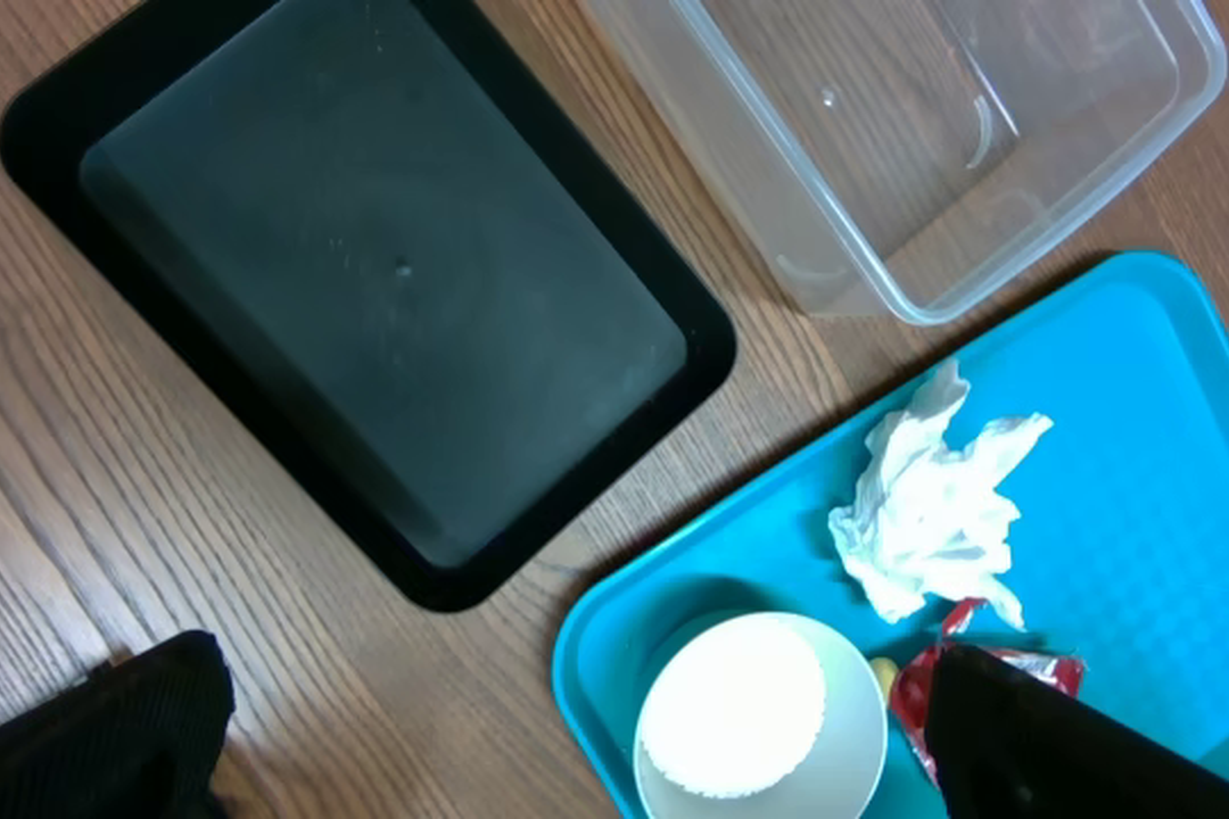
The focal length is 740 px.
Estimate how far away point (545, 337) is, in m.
0.356
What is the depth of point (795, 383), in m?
0.379
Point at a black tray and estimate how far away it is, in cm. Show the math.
Position in the image: (561, 337)
Endpoints: (213, 387), (536, 83)
Apparent size = √((536 − 213)² + (387 − 83)²) = 444 px
True size ≈ 20.5 cm
Depth = focal length × true size ÷ apparent size = 740 × 20.5 ÷ 444 = 34.2 cm
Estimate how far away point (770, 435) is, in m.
0.378
